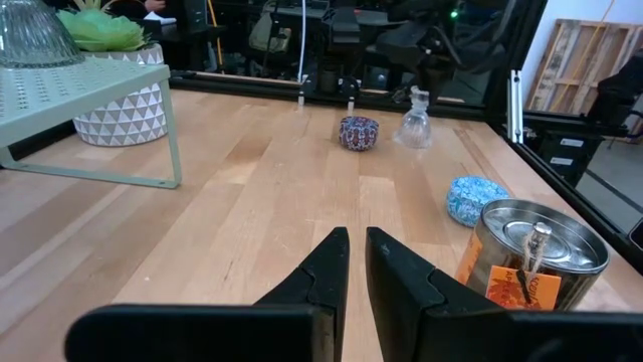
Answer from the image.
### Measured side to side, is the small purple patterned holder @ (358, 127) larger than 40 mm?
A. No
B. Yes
B

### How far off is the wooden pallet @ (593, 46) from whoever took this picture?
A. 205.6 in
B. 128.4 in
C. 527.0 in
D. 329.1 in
B

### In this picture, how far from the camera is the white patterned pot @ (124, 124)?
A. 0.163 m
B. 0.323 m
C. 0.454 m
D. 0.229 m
C

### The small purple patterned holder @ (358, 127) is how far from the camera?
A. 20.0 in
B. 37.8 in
A

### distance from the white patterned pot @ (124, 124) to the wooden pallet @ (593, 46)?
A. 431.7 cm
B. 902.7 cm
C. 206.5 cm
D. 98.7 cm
A

